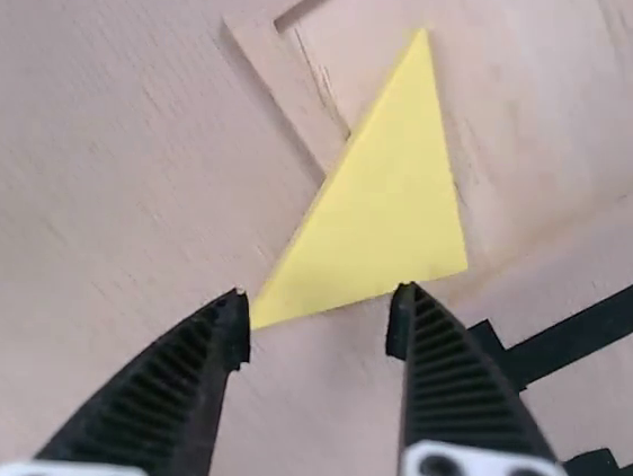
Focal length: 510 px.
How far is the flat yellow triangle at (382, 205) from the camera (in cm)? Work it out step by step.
Real size ≈ 5.2 cm
Edge pixels: (329, 174), (467, 255)
Size in pixels = √((467 − 329)² + (255 − 174)²) = 160 px
Depth = focal length × real size / size in pixels = 510 × 5.2 / 160 = 16.6 cm
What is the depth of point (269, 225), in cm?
16.3
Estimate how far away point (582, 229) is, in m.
0.163
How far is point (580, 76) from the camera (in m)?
0.148
